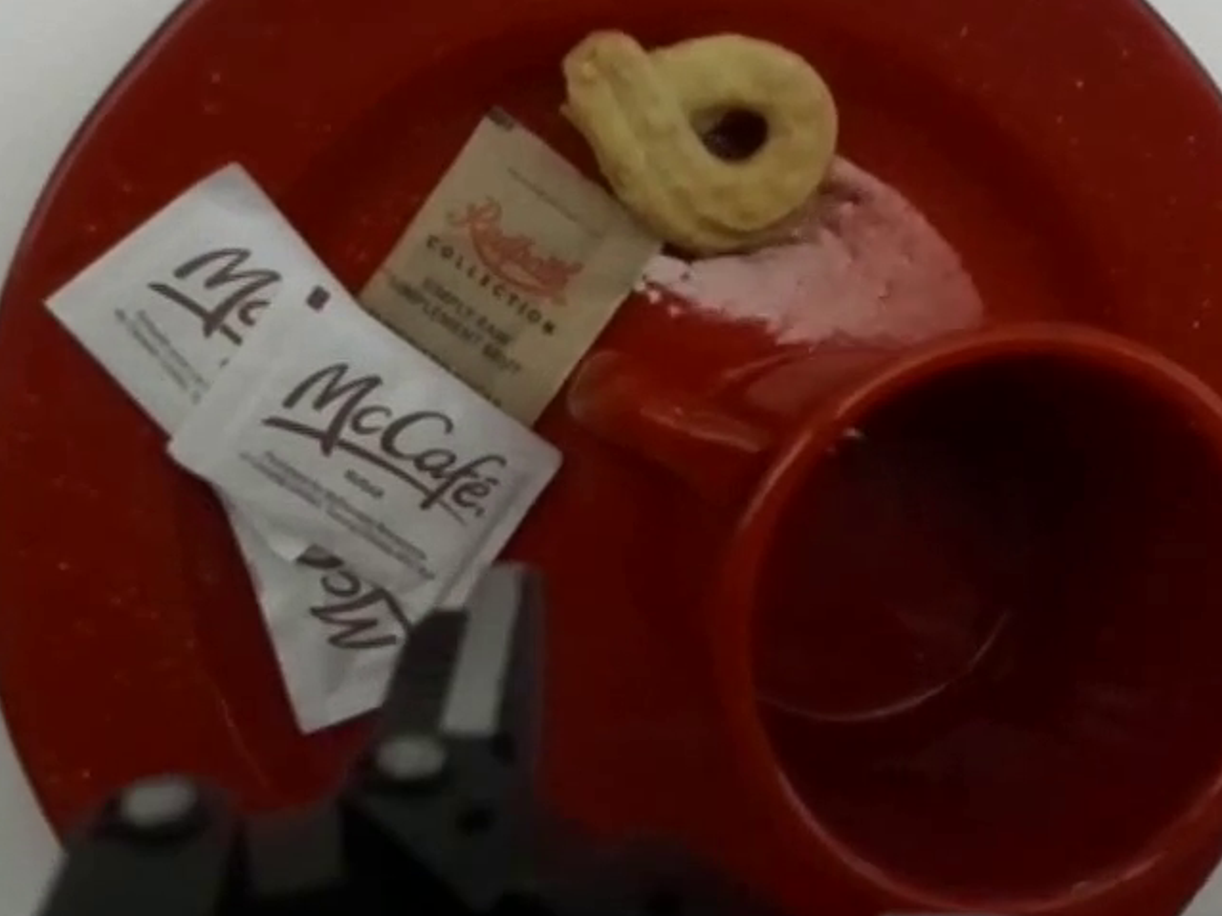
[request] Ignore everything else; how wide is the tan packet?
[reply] 4.1 centimetres.
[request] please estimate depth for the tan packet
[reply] 27.1 centimetres.
